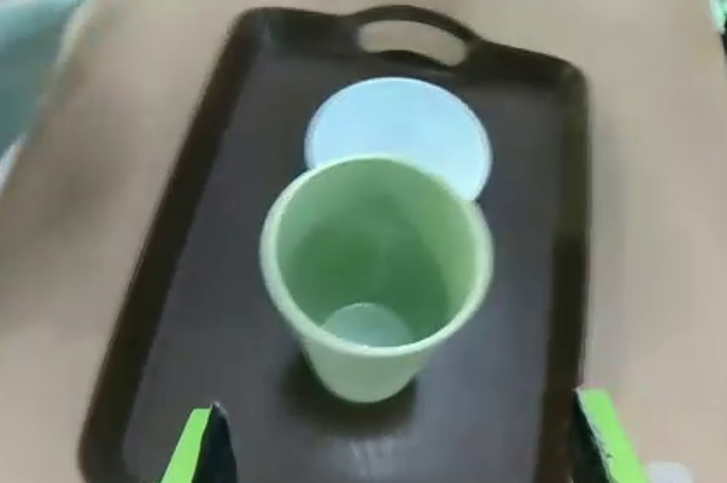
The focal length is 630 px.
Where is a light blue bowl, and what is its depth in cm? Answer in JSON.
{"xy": [399, 131], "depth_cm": 39.9}
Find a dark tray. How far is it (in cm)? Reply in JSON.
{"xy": [520, 357], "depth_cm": 38.9}
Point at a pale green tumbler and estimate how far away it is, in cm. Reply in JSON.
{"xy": [373, 278], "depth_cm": 36.4}
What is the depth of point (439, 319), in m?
0.313
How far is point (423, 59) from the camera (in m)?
0.498
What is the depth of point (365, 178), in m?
0.271
